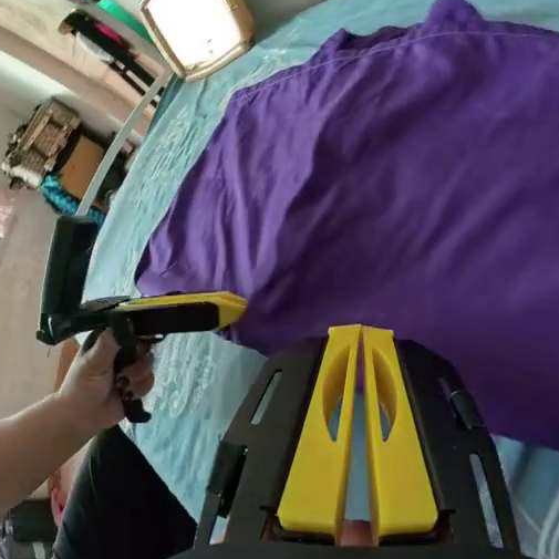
Which is farther away in this picture, the surface at (133, 136) or the surface at (169, 267)?
Answer: surface at (133, 136)
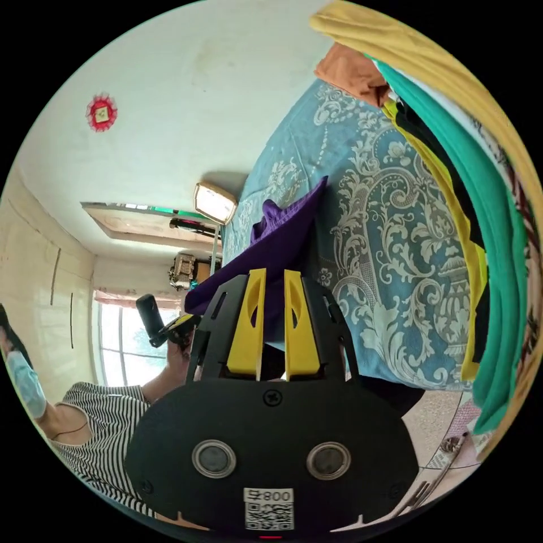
Which is farther away in this picture, the surface at (272, 156) or the surface at (245, 172)?
Answer: surface at (245, 172)
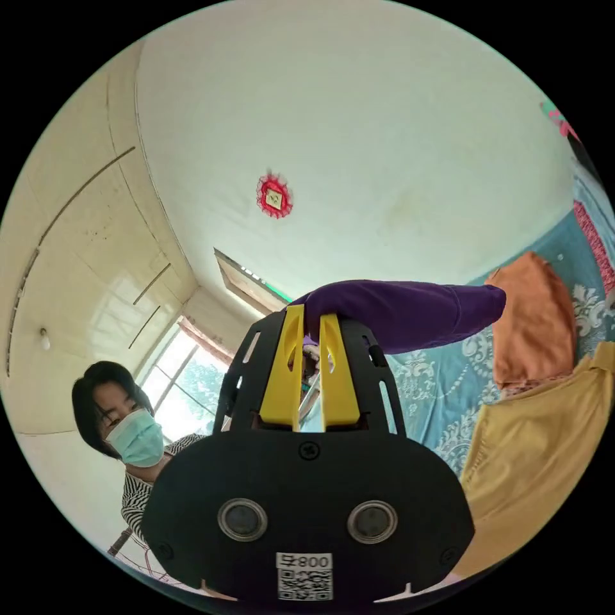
Which is farther away in this picture, the surface at (393, 223) or the surface at (249, 220)?
Answer: surface at (249, 220)
